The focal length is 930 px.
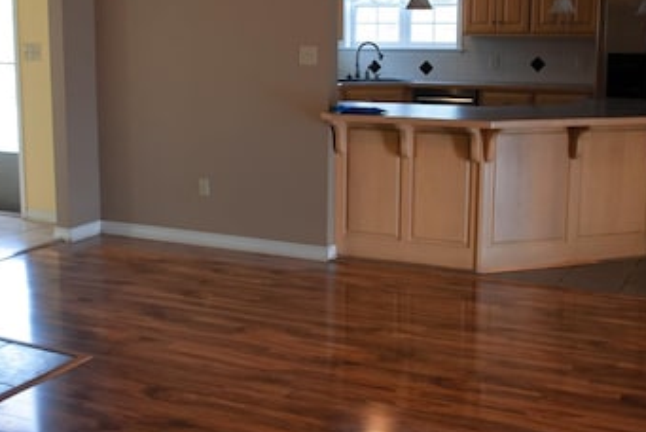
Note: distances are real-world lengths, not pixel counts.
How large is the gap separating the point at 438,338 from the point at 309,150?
1784 millimetres

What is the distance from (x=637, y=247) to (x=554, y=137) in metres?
0.96

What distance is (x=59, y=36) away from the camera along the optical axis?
6037mm

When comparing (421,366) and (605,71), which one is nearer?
(421,366)

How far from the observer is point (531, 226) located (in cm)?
561

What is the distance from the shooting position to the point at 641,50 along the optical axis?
770cm

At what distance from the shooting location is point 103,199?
21.4ft

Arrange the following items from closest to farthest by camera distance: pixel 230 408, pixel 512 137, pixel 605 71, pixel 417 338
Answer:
pixel 230 408 < pixel 417 338 < pixel 512 137 < pixel 605 71

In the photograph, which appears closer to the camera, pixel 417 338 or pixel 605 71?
pixel 417 338

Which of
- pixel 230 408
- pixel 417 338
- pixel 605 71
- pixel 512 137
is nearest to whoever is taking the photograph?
pixel 230 408

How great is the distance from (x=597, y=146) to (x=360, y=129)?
1436 mm

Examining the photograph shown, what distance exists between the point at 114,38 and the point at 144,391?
327cm

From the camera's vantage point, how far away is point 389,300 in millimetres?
5003

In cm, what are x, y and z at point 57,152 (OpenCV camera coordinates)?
(-179, -43, 618)

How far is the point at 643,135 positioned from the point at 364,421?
3.20 meters

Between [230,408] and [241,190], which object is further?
[241,190]

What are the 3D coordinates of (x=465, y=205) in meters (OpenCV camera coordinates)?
(0.83, -0.06, 5.50)

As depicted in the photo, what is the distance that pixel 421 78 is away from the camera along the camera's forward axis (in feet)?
30.2

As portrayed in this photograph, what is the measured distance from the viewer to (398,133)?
18.3 feet

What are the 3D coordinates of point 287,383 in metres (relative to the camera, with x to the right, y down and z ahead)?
(-0.15, 0.68, 3.80)

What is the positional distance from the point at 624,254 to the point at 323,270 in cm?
190

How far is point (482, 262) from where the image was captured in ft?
18.1

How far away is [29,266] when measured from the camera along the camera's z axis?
5.62m
